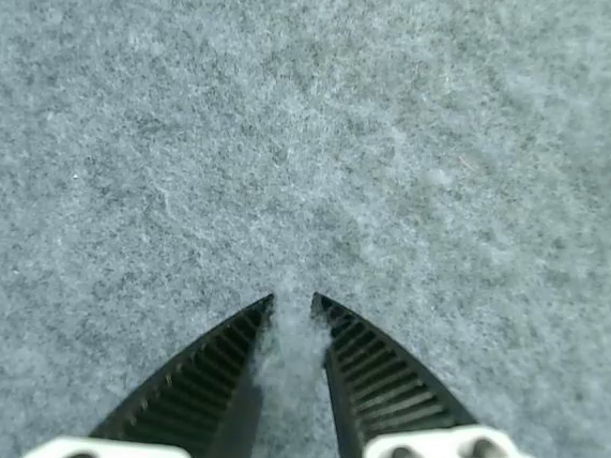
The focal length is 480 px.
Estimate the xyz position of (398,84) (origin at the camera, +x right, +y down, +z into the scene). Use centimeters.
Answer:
(2.6, -4.0, 13.6)

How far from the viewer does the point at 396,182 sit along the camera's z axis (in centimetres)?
13.3

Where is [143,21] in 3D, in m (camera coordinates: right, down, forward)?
(-0.046, -0.059, 0.138)

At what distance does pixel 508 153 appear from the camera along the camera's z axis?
0.439 ft

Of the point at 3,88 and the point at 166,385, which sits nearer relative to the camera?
the point at 166,385

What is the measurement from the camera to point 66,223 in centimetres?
13.3

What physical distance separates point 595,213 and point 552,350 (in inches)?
1.52

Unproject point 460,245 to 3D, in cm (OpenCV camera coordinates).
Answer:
(4.2, 0.4, 13.2)

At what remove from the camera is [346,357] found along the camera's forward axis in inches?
4.14

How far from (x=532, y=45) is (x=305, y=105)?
6.5 centimetres

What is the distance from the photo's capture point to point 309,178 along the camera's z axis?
13.4cm

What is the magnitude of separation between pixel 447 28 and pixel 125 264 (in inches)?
4.37

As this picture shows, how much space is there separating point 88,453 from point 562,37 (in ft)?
0.49

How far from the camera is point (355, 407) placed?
9.0 centimetres

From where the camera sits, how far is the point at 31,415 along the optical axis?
0.13 meters

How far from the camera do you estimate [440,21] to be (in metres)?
0.14

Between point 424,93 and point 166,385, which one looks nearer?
point 166,385

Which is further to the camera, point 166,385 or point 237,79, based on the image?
point 237,79

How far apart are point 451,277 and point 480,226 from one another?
0.053 ft

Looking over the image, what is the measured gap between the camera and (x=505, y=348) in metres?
0.13

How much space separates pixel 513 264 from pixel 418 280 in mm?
25
